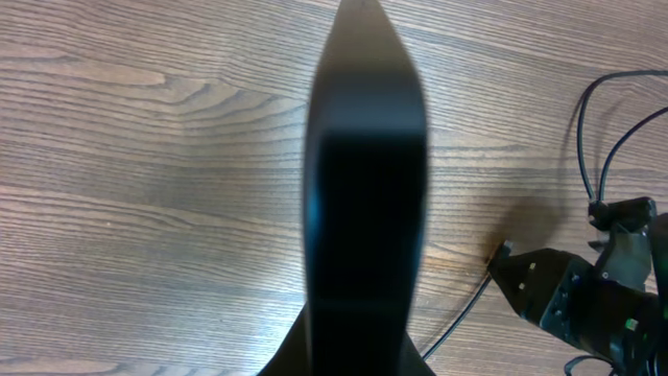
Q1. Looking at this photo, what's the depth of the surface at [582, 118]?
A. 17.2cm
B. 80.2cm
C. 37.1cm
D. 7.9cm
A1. C.

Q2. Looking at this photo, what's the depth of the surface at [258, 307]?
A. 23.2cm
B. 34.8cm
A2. B.

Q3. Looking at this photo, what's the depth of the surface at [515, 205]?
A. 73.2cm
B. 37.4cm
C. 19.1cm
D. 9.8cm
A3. B.

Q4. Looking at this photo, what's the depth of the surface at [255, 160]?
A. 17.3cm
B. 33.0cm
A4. B.

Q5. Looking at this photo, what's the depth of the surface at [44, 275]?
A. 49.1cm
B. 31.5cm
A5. B.

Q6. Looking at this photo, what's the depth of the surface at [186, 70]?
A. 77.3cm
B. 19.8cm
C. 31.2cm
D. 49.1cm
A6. C.

